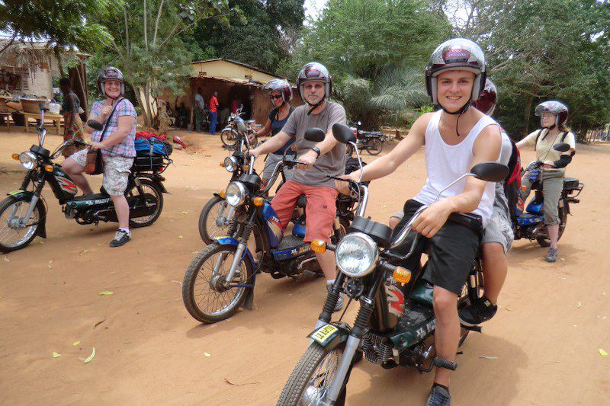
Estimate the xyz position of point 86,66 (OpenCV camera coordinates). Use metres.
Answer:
(-9.38, -5.86, 17.23)

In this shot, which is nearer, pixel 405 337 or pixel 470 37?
pixel 405 337

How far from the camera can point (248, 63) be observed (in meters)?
26.3

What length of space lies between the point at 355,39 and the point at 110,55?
34.7 feet

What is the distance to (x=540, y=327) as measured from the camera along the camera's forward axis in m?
3.45

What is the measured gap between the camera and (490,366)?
2.91 m

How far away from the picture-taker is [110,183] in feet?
15.9

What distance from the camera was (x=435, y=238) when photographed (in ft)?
7.65

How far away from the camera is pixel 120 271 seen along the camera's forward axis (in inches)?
167

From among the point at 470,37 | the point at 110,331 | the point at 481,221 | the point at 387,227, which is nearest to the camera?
the point at 387,227

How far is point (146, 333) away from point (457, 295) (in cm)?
233

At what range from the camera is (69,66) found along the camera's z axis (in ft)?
46.1

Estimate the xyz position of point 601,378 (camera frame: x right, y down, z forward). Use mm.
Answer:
(2069, 1227, 2795)

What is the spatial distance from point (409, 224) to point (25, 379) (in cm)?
259

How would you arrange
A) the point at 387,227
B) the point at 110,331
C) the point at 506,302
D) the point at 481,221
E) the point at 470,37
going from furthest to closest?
1. the point at 470,37
2. the point at 506,302
3. the point at 110,331
4. the point at 481,221
5. the point at 387,227

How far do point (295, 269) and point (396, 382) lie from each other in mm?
1401

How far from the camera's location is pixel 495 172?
1809mm

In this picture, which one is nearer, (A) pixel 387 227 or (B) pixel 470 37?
(A) pixel 387 227

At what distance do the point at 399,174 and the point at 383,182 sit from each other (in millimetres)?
1629

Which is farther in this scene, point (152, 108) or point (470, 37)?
point (470, 37)

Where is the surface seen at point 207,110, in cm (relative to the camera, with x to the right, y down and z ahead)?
(-457, -434, 1870)

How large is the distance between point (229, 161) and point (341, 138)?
246 centimetres

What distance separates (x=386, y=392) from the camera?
2572 mm
